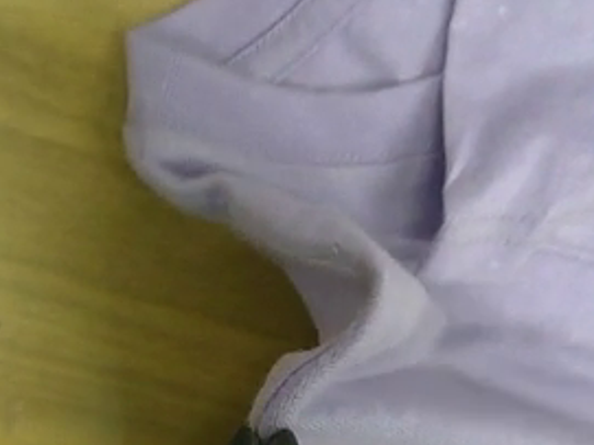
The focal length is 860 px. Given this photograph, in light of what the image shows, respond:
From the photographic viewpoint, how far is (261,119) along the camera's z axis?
0.216 m

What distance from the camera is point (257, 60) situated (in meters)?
0.214

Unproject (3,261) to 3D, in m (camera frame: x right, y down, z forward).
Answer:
(-0.072, 0.010, 0.210)

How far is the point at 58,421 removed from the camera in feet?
0.733

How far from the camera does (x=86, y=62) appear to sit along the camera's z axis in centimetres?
20.5

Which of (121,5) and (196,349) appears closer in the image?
(121,5)

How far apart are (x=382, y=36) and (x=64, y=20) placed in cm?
7.6

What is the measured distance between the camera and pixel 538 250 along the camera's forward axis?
0.757ft

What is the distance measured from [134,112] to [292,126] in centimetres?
3.9

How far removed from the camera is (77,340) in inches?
8.64

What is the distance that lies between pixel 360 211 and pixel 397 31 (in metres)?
0.045

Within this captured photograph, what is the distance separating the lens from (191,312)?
0.226 metres

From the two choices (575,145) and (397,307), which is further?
(575,145)

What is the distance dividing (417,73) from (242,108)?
0.046m

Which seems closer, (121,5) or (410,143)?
(121,5)

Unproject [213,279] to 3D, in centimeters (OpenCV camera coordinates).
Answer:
(-2.2, 1.5, 22.5)

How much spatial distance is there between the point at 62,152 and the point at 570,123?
12.9cm

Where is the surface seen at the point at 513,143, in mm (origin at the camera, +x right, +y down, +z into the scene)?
(56, -20, 224)

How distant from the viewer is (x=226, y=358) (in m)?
0.231

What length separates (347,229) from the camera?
20.3 cm

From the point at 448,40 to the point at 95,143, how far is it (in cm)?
9.1
